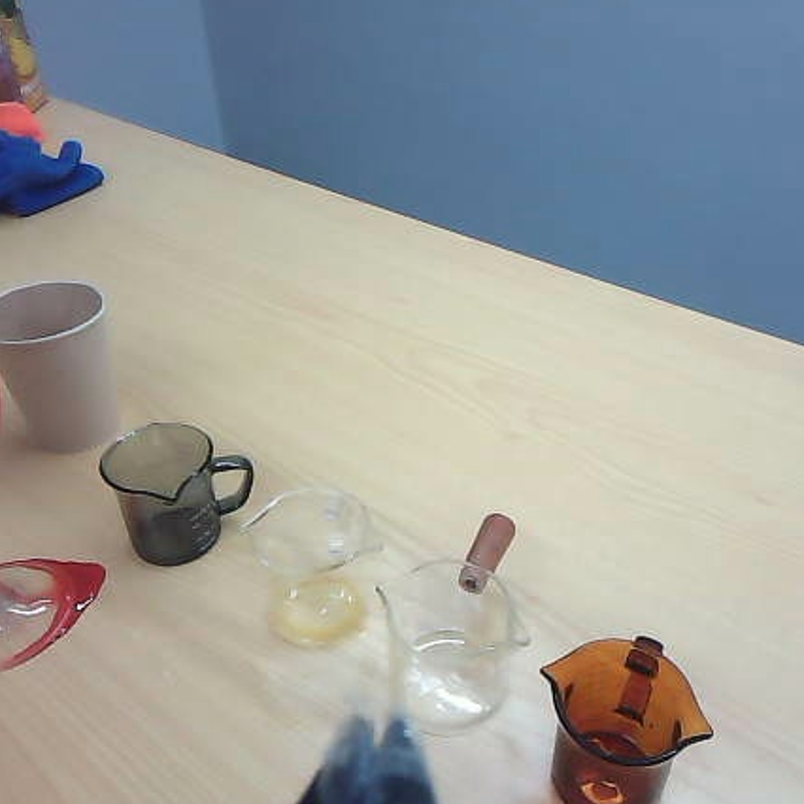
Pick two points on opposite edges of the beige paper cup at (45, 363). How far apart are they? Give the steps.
Physical size ≈ 11.0 cm
Endpoints: (37, 284), (56, 452)
Size in the image = sqrt((56 - 37)^2 + (452 - 284)^2) = 169 px
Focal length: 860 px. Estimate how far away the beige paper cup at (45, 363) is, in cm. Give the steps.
Depth = focal length * physical size / size in the image = 860 * 11.0 / 169 = 56.0 cm
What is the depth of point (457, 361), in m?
0.66
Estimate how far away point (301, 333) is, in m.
0.69
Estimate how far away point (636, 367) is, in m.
0.66
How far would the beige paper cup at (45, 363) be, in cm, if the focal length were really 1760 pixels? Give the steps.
Depth = focal length * physical size / size in the image = 1760 * 11.0 / 169 = 114.6 cm
